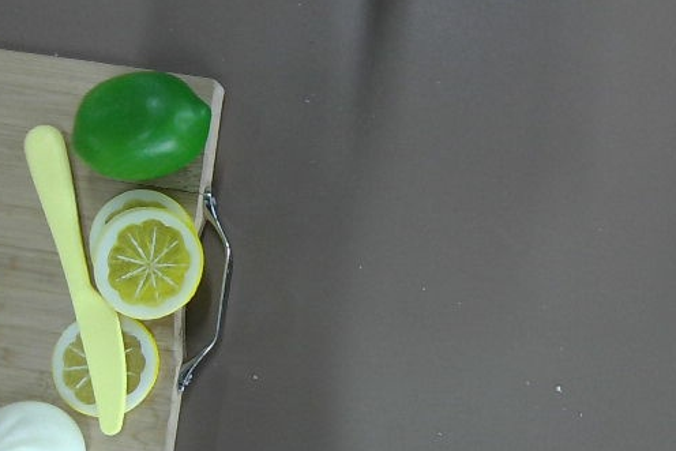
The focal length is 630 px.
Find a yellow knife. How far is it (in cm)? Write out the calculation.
Pixel: (44, 142)
Opposite edges: (41, 125), (122, 419)
Span in the image = √((122 - 41)² + (419 - 125)²) = 305 px
Real span ≈ 16.7 cm
Distance = focal length × real span / span in the image = 630 × 16.7 / 305 = 34.5 cm
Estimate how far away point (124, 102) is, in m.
0.31
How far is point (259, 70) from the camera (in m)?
0.37
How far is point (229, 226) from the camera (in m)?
0.37
